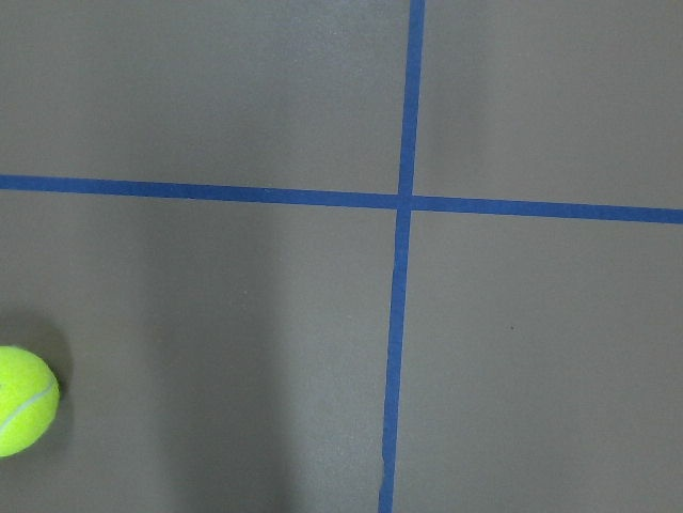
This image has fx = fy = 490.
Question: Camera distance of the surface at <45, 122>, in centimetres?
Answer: 33.5 centimetres

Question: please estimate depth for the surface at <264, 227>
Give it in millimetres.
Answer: 342 millimetres

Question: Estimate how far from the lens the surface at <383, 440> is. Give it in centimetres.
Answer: 35.4 centimetres

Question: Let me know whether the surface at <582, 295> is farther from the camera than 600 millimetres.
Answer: No

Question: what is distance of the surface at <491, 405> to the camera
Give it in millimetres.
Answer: 354 millimetres

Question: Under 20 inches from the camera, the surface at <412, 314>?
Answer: Yes

